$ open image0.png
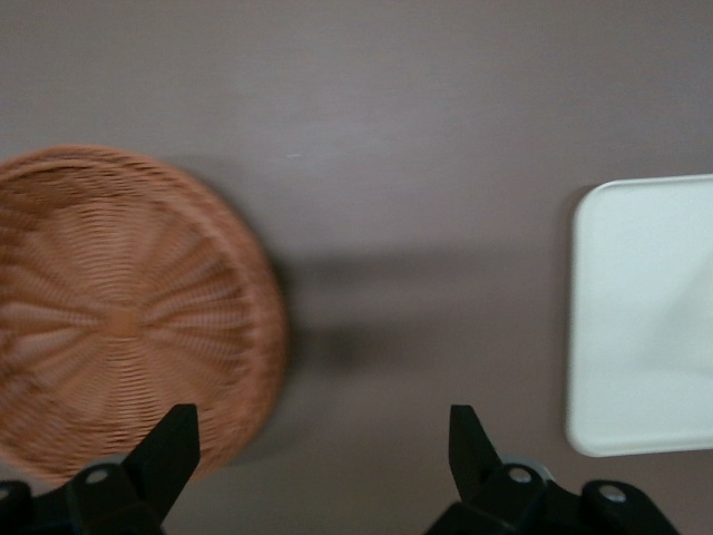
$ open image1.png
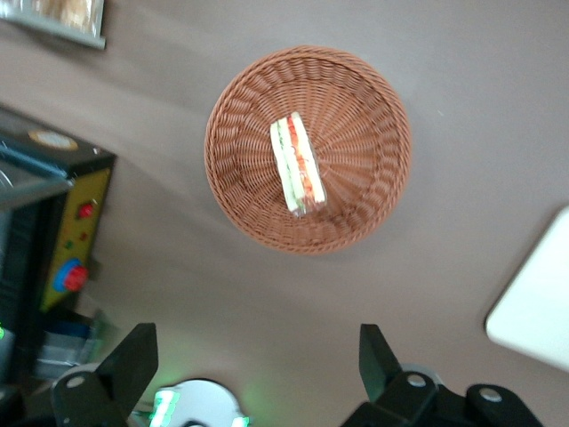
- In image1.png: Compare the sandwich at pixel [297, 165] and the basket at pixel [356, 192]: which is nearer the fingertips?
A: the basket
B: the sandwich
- B: the sandwich
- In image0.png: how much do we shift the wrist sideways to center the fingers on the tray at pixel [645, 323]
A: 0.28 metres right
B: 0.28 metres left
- A: 0.28 metres right
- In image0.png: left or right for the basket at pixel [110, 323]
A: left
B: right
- A: left
